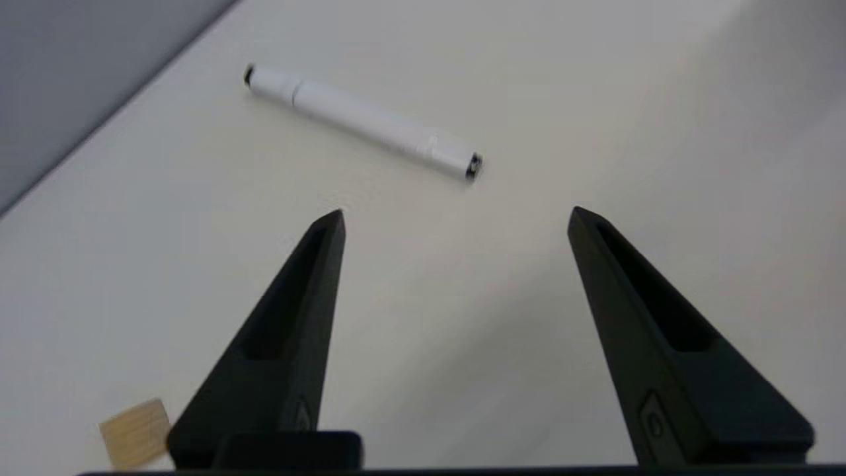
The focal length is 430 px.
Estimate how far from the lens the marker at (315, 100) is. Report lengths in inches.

10.4 inches.

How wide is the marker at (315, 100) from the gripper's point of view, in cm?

2.1 centimetres.

